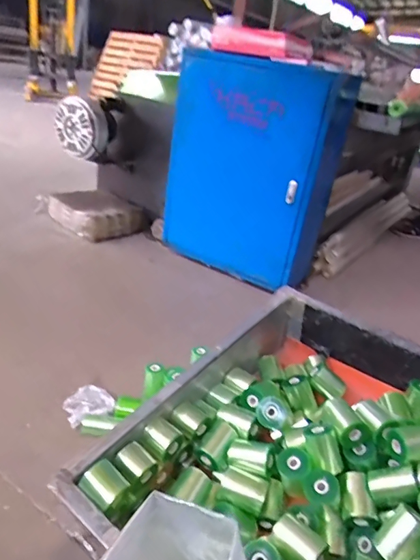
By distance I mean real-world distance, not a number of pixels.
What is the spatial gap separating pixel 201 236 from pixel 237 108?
0.564m

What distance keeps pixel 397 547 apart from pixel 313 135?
1.195 meters

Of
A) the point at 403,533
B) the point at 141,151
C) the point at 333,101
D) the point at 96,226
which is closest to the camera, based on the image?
the point at 403,533

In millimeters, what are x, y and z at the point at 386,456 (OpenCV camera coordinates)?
(363, 363, 899)

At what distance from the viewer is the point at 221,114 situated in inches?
63.34

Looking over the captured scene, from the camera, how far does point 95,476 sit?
2.458 feet

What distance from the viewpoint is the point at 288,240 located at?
65.89 inches

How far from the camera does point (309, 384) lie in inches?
42.96

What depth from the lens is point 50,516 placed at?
2.877ft

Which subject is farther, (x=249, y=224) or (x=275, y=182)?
(x=249, y=224)

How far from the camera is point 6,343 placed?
4.224 feet

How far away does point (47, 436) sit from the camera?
1051mm

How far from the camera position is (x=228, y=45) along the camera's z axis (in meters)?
1.495

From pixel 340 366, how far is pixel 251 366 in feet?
0.841

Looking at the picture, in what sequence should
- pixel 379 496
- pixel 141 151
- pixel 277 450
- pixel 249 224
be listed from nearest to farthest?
pixel 379 496
pixel 277 450
pixel 249 224
pixel 141 151

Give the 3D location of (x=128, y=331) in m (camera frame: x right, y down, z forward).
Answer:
(-0.274, 0.173, 1.469)

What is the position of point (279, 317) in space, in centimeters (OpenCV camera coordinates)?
(20.0, 10.9, 126.2)

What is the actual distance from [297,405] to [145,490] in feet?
1.425

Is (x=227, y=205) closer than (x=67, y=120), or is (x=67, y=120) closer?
(x=227, y=205)

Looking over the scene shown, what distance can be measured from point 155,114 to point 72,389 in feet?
4.445

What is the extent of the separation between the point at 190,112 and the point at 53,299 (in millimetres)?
860

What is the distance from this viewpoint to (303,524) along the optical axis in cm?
80.3
